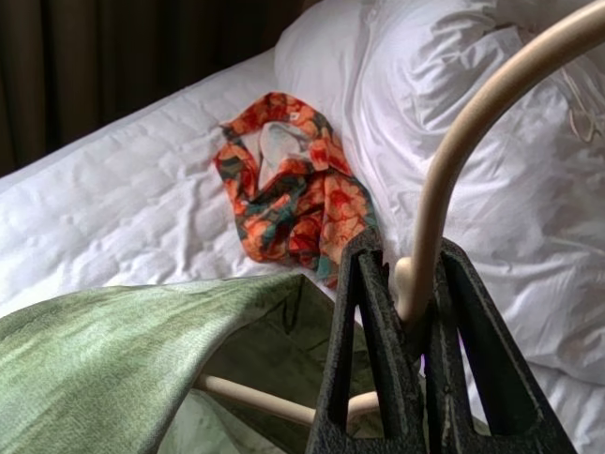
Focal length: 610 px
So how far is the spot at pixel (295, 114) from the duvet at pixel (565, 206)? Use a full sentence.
A straight line from the spot at pixel (295, 114) to the duvet at pixel (565, 206) would be 538 mm long.
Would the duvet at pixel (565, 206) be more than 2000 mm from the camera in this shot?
no
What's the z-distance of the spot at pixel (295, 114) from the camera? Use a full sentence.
In camera coordinates, the spot at pixel (295, 114) has a depth of 1210 mm.
